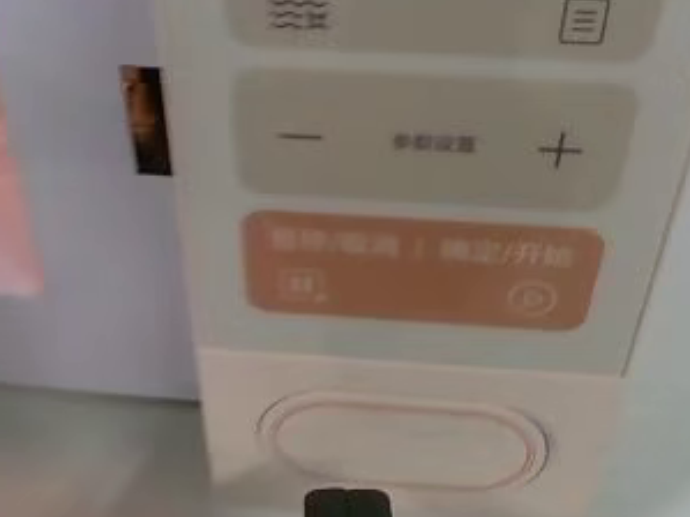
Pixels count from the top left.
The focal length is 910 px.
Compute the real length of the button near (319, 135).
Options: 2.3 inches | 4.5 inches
2.3 inches
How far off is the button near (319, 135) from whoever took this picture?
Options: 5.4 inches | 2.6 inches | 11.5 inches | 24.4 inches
5.4 inches
